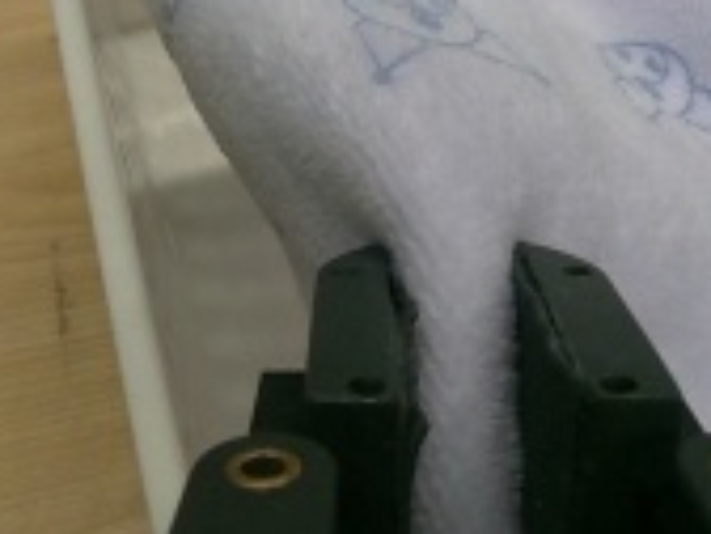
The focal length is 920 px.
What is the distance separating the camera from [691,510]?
0.07 metres

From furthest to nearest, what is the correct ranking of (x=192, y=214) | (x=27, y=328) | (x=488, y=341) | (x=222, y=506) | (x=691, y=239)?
(x=192, y=214) > (x=27, y=328) > (x=691, y=239) > (x=488, y=341) > (x=222, y=506)

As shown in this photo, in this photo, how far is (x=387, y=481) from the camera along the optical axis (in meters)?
0.08

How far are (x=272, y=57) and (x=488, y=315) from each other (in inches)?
1.46

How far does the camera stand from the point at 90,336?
22.5 cm

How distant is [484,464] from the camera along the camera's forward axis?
0.308ft

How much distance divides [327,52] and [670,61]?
0.248ft

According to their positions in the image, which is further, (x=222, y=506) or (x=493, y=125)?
(x=493, y=125)

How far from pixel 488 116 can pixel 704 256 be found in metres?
0.04

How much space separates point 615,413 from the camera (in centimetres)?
7.5

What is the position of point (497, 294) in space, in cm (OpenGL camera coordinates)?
(1.5, -0.3, -9.8)

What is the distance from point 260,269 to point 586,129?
0.13m

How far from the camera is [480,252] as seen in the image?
98 mm

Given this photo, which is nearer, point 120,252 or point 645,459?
point 645,459

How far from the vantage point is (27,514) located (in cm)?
19.9

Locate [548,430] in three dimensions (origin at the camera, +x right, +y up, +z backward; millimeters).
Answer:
(18, -15, -85)

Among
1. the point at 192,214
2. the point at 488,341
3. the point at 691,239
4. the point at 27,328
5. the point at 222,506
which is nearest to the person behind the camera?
the point at 222,506

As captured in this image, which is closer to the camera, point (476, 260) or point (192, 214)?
point (476, 260)

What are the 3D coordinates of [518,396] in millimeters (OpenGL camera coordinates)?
(17, -13, -96)

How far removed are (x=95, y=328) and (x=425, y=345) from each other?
0.485 ft

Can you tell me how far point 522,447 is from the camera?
9.4 cm

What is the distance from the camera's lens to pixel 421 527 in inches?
3.63

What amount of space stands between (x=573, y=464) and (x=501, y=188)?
1.40 inches
